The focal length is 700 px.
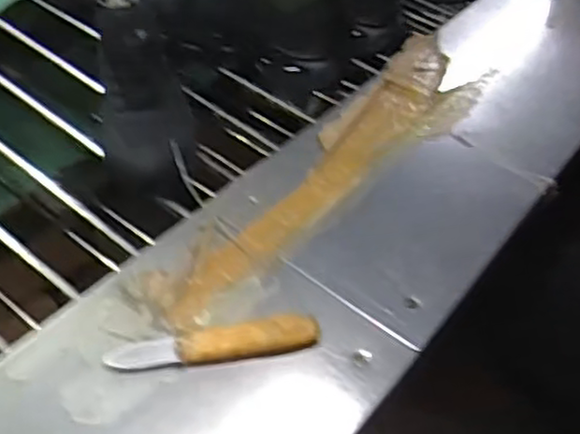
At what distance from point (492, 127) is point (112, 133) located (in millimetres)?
399

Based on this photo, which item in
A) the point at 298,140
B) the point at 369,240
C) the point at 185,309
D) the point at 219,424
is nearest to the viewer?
the point at 219,424

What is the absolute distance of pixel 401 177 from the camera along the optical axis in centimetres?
70.4

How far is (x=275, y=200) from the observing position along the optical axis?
2.186ft

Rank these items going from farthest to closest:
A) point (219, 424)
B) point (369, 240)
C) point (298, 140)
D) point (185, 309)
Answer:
point (298, 140) > point (369, 240) > point (185, 309) > point (219, 424)

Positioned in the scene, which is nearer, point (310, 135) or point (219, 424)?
point (219, 424)

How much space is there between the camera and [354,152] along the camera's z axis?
71.8 centimetres

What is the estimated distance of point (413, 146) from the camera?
0.73 meters

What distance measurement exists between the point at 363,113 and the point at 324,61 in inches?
4.17

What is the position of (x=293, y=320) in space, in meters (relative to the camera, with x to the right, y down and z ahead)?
(0.002, 0.081, 0.559)

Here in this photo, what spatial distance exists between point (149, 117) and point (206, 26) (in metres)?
0.20

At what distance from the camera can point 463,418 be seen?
3.986 ft

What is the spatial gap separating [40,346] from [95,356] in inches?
1.71

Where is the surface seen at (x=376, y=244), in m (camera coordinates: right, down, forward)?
(0.079, 0.025, 0.650)

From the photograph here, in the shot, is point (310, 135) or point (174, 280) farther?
point (310, 135)

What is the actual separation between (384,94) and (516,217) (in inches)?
8.10

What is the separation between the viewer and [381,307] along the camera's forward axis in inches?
23.49

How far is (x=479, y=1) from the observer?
38.37 inches

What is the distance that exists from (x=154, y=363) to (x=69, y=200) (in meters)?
0.23

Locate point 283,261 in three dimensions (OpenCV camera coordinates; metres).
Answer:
(-0.006, 0.038, 0.621)

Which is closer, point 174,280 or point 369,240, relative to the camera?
point 174,280

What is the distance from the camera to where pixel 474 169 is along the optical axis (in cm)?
71.7

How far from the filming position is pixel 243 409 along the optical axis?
52.2 centimetres
